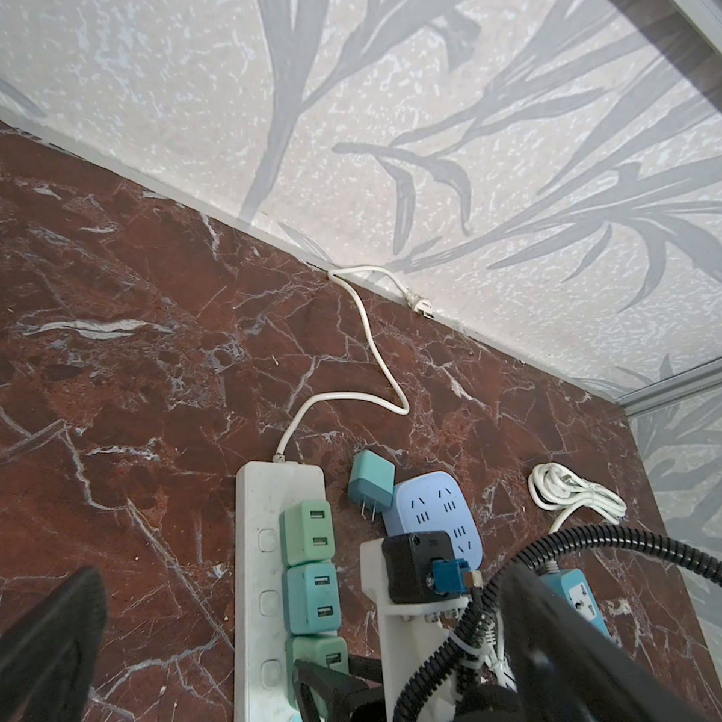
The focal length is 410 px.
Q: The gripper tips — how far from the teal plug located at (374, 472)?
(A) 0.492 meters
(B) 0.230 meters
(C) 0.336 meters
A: (C) 0.336 meters
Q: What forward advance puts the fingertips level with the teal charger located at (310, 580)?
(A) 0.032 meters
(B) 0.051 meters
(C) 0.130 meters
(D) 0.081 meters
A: (C) 0.130 meters
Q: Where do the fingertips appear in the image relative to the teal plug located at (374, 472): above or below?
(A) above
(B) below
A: (B) below
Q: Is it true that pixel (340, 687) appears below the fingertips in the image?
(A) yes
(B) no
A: (A) yes
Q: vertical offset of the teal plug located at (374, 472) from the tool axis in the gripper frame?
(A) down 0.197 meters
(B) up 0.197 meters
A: (A) down 0.197 meters
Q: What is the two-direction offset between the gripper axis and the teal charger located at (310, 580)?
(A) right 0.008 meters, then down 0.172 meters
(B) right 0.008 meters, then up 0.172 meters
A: (A) right 0.008 meters, then down 0.172 meters
